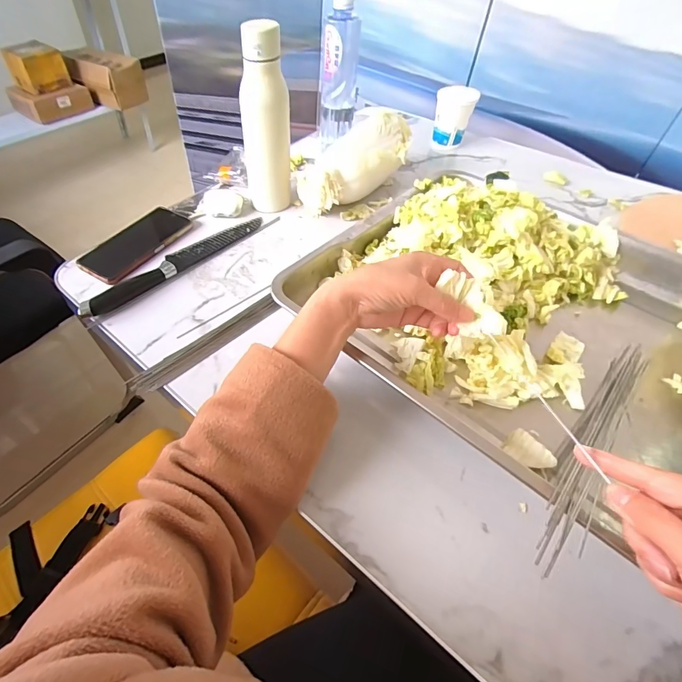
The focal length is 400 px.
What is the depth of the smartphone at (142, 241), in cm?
60.0
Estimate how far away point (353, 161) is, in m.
0.592
